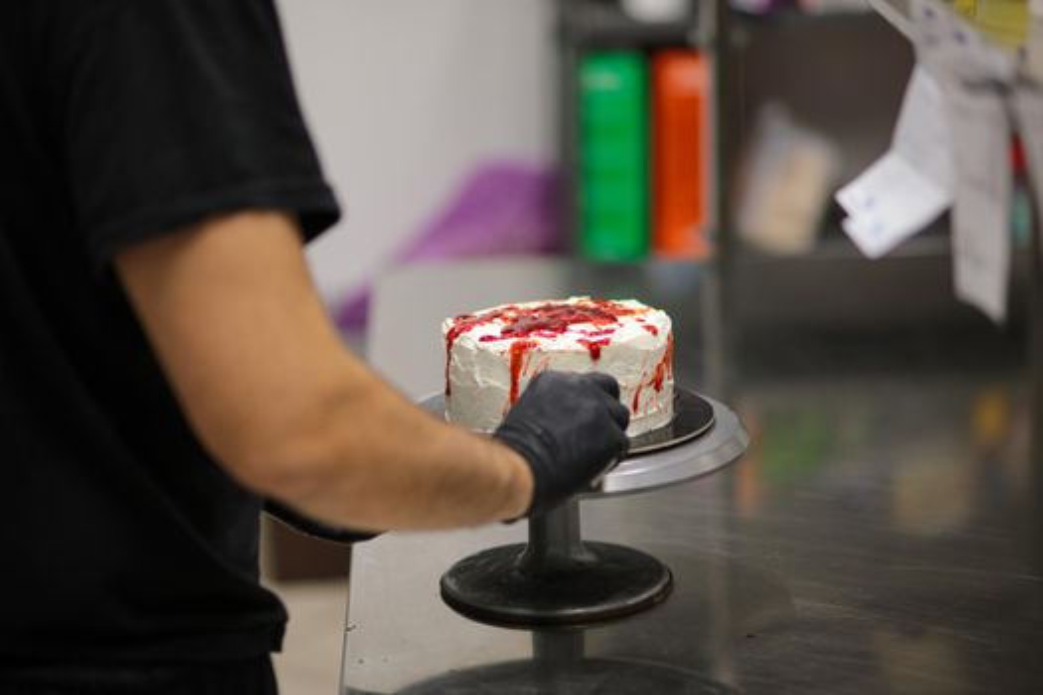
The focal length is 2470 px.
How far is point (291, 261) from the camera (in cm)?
154.7
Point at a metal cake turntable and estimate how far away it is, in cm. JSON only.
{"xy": [593, 564], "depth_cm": 193.3}
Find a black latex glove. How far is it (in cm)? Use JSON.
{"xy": [567, 433], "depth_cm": 173.0}
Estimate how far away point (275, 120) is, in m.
1.55
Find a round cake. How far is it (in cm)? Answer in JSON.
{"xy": [563, 348], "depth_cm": 188.8}
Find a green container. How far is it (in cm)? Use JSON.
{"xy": [614, 157], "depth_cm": 391.6}
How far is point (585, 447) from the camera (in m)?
1.73
